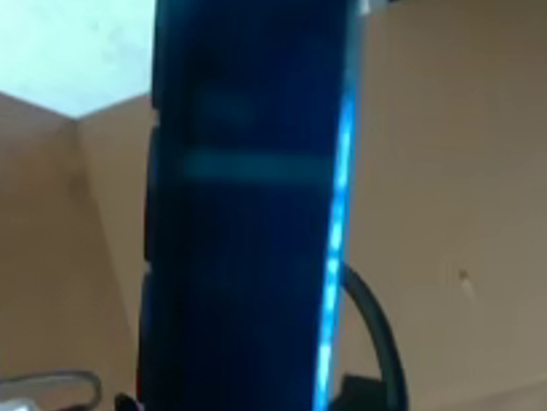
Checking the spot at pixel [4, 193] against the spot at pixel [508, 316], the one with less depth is the spot at pixel [4, 193].
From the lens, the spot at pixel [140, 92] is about 38 inches away.
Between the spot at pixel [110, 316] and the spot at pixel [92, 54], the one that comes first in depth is the spot at pixel [92, 54].
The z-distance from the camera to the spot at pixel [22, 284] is 29 inches.
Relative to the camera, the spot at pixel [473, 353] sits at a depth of 35 inches.
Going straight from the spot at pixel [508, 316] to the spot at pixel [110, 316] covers 16 inches.
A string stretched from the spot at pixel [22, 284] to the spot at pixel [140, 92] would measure 12 inches.
